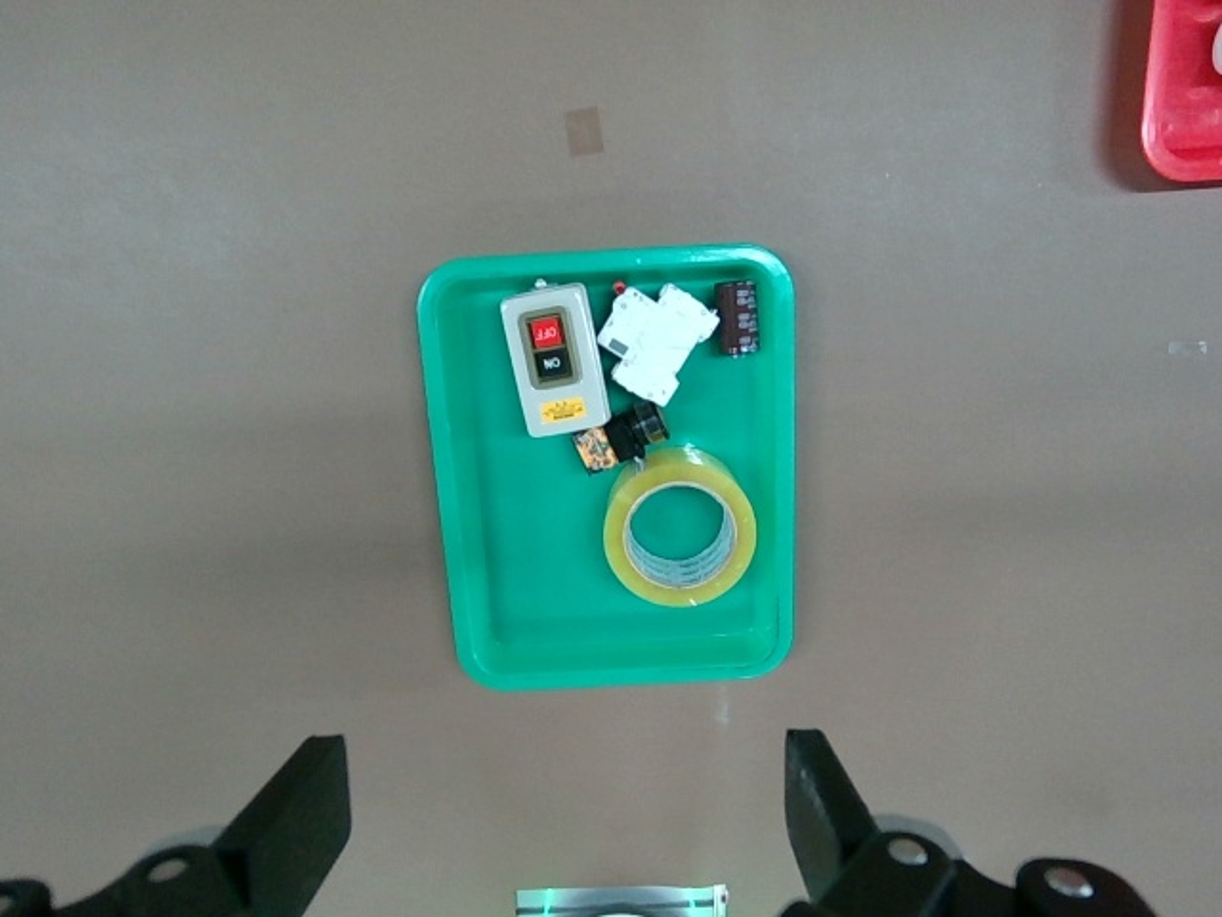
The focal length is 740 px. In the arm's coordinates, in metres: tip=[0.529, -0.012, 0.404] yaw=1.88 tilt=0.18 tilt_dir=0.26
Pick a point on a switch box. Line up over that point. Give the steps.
Switch box: pixel (550, 362)
Spot straight below the gripper: (605, 419)
Offset right in the image ≈ -0.036 m
Offset up in the image ≈ 0.042 m
Image right, in the arm's axes = (cos(yaw), sin(yaw)) = (cos(1.88), sin(1.88)) = (-0.304, 0.953)
Image up, in the arm's axes = (-sin(yaw), cos(yaw)) = (-0.953, -0.304)
Move = offset right * image right + offset up * image up = -0.036 * (-0.304, 0.953) + 0.042 * (-0.953, -0.304) = (-0.029, -0.047) m
Goal = tip + move = (0.529, -0.012) + (-0.029, -0.047) = (0.500, -0.059) m
Distance to move = sqrt((-0.029)^2 + (-0.047)^2) = 0.055 m
Lined up before the move (within 0.02 m)? 0.055 >= 0.02, so no
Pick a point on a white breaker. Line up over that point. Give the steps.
White breaker: pixel (655, 342)
Spot straight below the gripper: (605, 419)
Offset right in the image ≈ 0.036 m
Offset up in the image ≈ 0.050 m
Image right, in the arm's axes = (cos(yaw), sin(yaw)) = (cos(1.88), sin(1.88)) = (-0.304, 0.953)
Image up, in the arm's axes = (-sin(yaw), cos(yaw)) = (-0.953, -0.304)
Move = offset right * image right + offset up * image up = 0.036 * (-0.304, 0.953) + 0.050 * (-0.953, -0.304) = (-0.059, 0.019) m
Goal = tip + move = (0.529, -0.012) + (-0.059, 0.019) = (0.470, 0.007) m
Distance to move = sqrt((-0.059)^2 + 0.019^2) = 0.062 m
Lined up before the move (within 0.02 m)? 0.062 >= 0.02, so no
